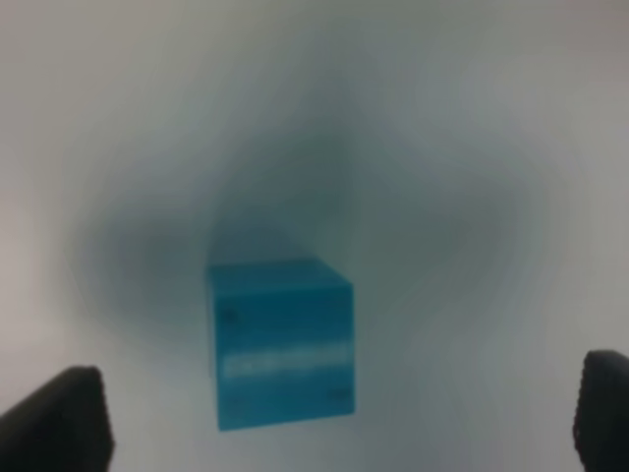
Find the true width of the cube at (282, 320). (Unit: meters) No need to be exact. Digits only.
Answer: 0.04
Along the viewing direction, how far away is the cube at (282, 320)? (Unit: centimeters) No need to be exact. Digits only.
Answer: 16
